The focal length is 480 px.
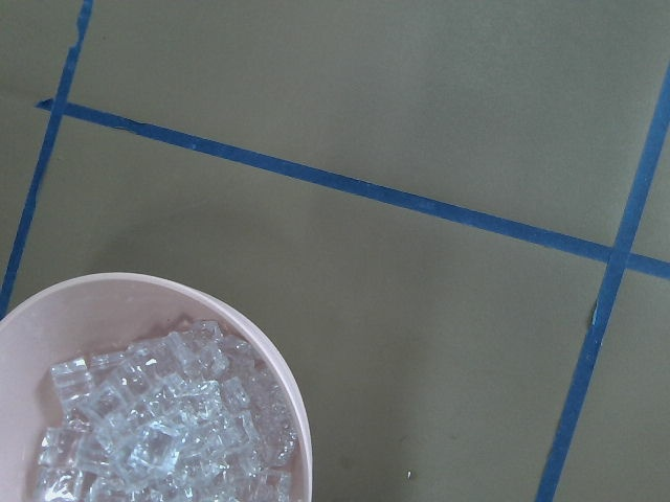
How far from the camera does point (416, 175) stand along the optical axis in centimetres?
31.8

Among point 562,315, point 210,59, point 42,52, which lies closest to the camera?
point 562,315

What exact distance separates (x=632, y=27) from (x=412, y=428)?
0.288m

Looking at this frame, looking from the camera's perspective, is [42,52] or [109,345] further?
[42,52]

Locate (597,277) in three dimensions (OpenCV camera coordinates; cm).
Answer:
(16.1, 1.7, 29.9)

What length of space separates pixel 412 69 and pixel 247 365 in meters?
0.220

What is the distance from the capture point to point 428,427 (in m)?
0.313

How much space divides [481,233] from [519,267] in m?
0.032

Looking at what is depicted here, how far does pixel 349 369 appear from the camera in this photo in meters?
0.322

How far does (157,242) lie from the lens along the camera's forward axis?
0.347 m

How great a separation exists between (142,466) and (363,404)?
0.139 meters

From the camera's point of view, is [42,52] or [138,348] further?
[42,52]

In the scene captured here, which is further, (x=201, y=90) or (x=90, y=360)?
(x=201, y=90)

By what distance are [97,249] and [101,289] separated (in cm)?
10.6

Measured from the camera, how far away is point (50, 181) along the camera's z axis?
36.2 centimetres

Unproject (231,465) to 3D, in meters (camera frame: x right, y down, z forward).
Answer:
(-0.062, 0.129, 0.288)

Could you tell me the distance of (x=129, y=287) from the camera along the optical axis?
26.0 cm

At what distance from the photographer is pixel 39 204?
36.3cm

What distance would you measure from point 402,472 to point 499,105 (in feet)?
0.807

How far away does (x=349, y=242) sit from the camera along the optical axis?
0.324 metres

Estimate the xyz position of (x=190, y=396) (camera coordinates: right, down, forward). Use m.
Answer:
(-0.086, 0.087, 0.285)

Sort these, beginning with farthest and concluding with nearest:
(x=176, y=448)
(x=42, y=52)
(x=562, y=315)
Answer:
(x=42, y=52) > (x=562, y=315) > (x=176, y=448)

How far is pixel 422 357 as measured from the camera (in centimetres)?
31.5
